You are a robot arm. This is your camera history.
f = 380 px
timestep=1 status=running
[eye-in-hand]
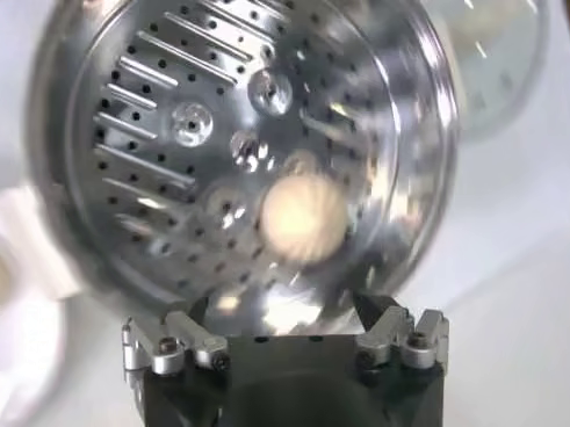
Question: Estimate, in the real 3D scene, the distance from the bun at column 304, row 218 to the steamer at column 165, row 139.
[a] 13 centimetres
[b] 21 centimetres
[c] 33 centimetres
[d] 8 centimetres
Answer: a

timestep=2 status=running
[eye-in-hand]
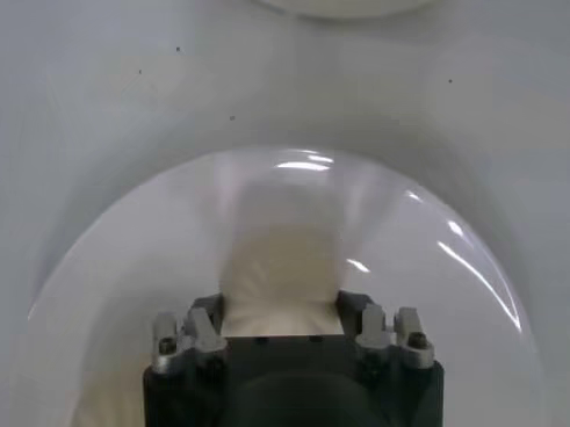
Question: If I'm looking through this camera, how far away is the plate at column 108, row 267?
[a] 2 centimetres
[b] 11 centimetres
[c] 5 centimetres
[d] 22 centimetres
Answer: d

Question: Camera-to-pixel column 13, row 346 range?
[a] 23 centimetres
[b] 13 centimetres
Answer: a

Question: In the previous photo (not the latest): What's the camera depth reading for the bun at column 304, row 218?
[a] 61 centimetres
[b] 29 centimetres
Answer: b

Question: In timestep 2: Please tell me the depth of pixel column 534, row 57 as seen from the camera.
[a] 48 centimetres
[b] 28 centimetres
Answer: b

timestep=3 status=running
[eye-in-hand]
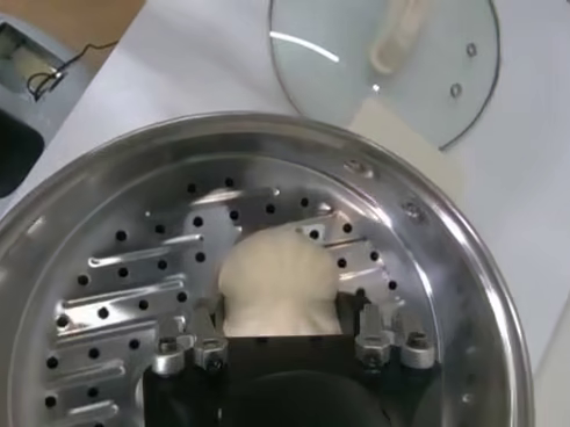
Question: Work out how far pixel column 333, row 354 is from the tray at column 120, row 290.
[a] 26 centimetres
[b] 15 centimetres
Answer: b

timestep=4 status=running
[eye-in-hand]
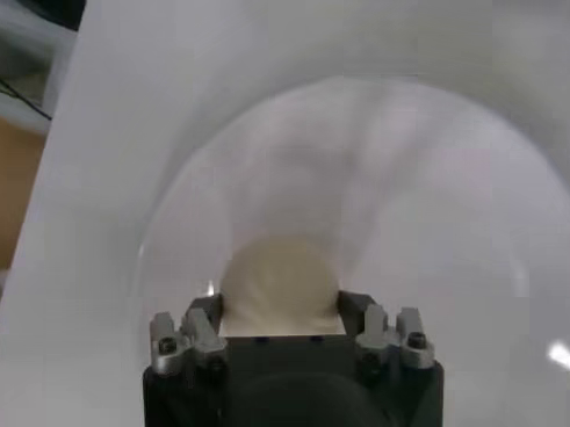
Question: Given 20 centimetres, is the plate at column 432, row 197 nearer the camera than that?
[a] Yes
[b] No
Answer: b

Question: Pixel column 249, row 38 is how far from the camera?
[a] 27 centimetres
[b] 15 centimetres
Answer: a

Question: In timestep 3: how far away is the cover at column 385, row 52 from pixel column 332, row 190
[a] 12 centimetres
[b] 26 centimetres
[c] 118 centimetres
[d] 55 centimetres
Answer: b

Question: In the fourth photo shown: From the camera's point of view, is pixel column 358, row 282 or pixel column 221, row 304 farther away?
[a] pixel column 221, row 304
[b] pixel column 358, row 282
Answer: b

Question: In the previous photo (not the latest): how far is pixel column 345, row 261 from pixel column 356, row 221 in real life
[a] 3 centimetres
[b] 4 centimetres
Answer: a

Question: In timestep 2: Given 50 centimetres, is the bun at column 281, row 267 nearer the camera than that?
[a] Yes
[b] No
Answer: a

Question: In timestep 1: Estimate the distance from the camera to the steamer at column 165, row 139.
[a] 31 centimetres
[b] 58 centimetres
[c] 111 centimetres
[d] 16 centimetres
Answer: a

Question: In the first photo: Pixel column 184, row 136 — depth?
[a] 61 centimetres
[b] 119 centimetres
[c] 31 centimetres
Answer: c

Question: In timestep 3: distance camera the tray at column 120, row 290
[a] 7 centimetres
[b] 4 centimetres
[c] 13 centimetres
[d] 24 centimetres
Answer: d

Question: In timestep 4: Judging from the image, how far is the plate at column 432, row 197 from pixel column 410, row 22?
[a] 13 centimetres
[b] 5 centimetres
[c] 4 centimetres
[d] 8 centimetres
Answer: a

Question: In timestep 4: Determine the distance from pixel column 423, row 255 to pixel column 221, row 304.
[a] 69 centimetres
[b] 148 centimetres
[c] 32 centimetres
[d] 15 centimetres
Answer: d

